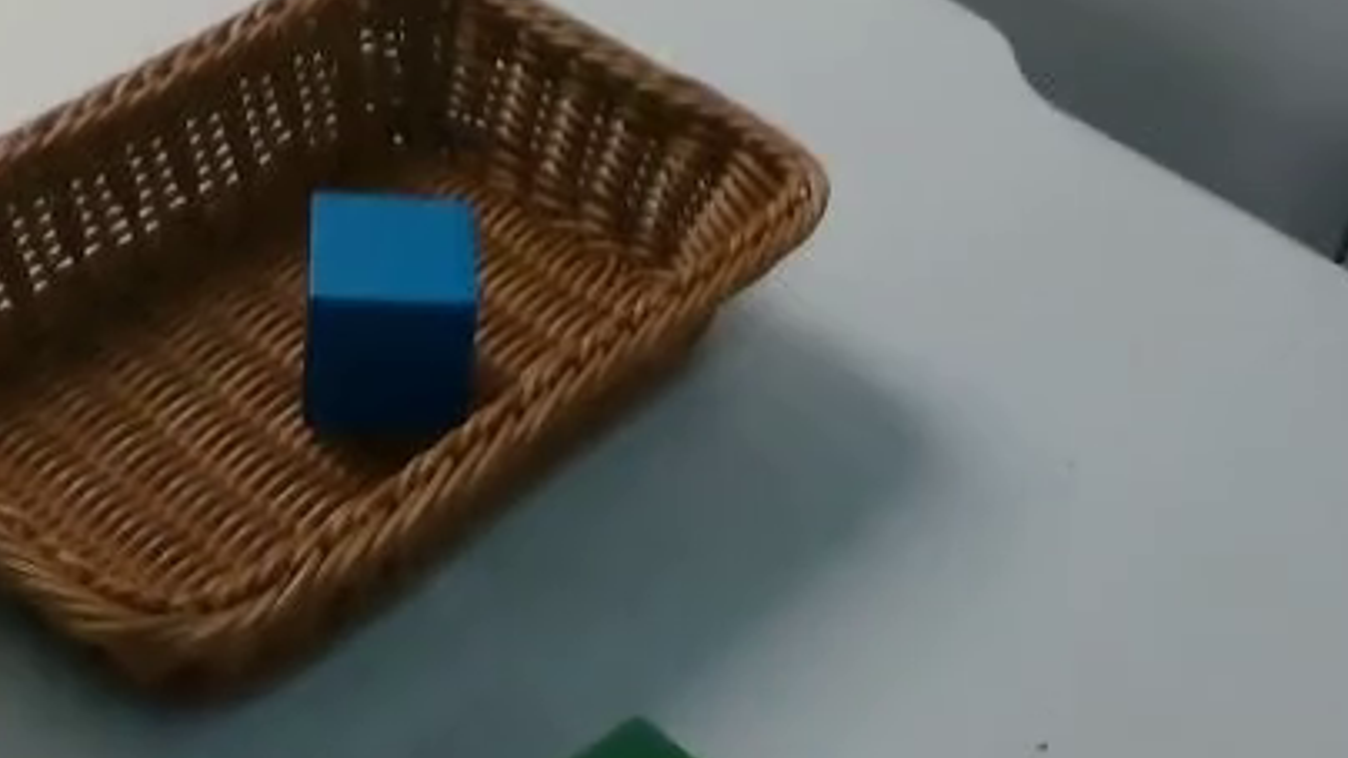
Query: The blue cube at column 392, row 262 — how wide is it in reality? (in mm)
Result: About 48mm.
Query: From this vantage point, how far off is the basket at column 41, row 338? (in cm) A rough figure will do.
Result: That's 64cm.
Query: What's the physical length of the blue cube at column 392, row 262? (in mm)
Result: Probably 71mm.
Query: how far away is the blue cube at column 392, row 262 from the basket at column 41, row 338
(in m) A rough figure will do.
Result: roughly 0.12m
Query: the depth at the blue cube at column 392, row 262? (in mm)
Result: About 592mm from the camera.
